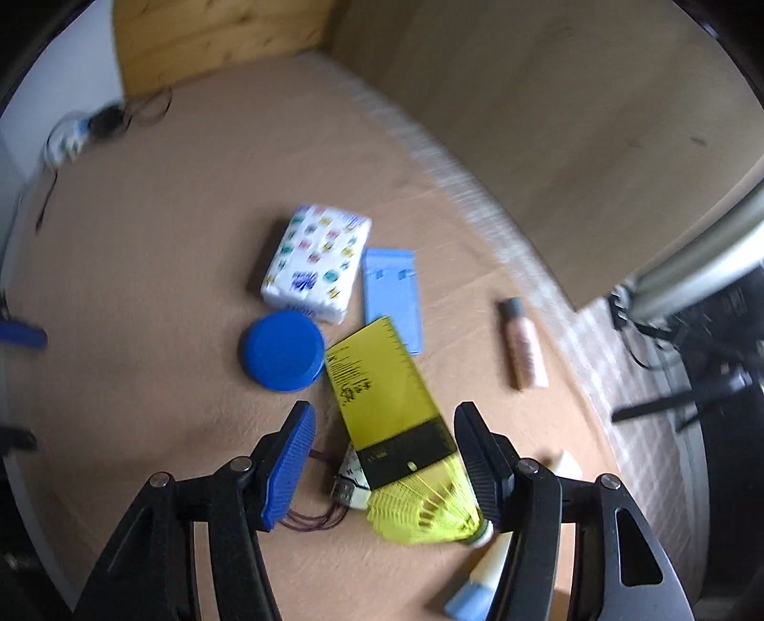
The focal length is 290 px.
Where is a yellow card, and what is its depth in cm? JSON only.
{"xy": [377, 377], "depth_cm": 16.6}
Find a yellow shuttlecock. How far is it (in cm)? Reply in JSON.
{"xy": [425, 511], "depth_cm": 15.1}
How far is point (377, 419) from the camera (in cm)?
15.3
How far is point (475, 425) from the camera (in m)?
0.09
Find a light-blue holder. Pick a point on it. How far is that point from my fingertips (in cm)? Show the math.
Where the fingertips would meet: pixel (385, 412), depth ≈ 12.9 cm
Light-blue holder: pixel (391, 296), depth ≈ 20.3 cm
Forward = object depth - fingertip depth = 20.3 - 12.9 = 7.4 cm
Right of the fingertips ≈ 0.5 cm
Down from the fingertips ≈ -6.1 cm
Straight-line distance = sqrt(forward^2 + right^2 + down^2) = sqrt(7.4^2 + 0.5^2 + (-6.1)^2) = 9.6 cm
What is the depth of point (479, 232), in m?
0.25
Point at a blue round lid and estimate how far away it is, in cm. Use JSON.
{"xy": [281, 351], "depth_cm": 16.7}
